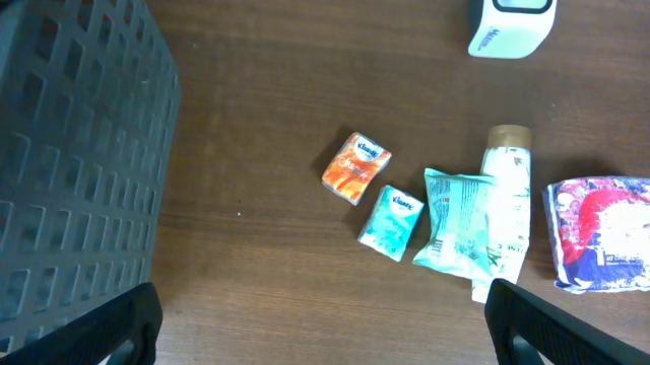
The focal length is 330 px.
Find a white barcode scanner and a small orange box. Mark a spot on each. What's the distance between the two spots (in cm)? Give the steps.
White barcode scanner: at (511, 23), depth ≈ 40.2 cm
Small orange box: at (360, 161), depth ≈ 39.6 cm
Gap across the image ≈ 25.4 cm
Depth gap = 40.2 − 39.6 = 0.6 cm
Straight-line distance = √(gap across the image² + depth gap²) = √(25.4² + 0.6²) = 25.4 cm
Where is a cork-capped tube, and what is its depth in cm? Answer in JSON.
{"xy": [506, 136], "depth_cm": 38.8}
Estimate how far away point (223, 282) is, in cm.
38.9
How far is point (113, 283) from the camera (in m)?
0.30
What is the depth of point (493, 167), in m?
0.39
